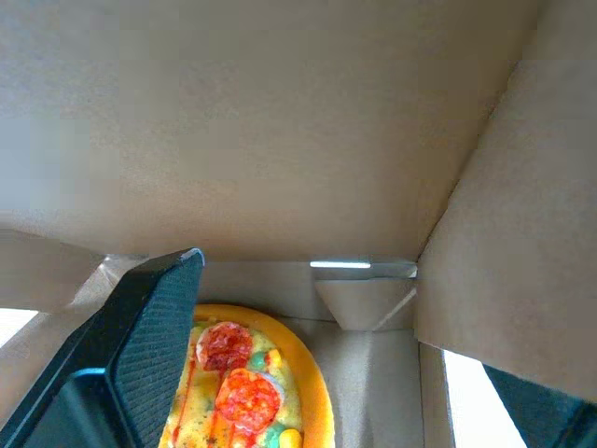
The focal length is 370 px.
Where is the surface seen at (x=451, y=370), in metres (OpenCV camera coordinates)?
(0.059, 0.055, 0.138)

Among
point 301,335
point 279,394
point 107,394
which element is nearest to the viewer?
point 107,394

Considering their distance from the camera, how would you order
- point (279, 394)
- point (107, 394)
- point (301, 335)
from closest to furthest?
1. point (107, 394)
2. point (279, 394)
3. point (301, 335)

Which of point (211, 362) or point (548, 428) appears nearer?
point (548, 428)

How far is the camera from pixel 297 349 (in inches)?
7.65

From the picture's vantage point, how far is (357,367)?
0.657ft

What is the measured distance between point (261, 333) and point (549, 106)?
172 millimetres

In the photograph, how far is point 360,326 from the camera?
0.20 meters

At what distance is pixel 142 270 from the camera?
7.9cm

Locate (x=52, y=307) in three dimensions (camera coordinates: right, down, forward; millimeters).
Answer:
(-151, 51, 224)

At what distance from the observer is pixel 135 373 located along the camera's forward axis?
0.06 meters

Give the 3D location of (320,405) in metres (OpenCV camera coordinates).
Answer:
(0.012, 0.087, 0.174)

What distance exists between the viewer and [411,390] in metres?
0.18

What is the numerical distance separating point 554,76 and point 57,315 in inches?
10.43

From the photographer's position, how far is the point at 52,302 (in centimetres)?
22.4

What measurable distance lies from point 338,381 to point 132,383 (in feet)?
0.52

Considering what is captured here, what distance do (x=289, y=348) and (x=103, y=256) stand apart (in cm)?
13.2

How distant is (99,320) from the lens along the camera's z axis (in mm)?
65

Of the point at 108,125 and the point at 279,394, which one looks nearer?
the point at 108,125

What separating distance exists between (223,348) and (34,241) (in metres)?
0.13

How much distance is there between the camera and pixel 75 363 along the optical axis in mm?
58

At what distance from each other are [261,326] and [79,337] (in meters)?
0.15

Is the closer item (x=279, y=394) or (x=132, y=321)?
(x=132, y=321)
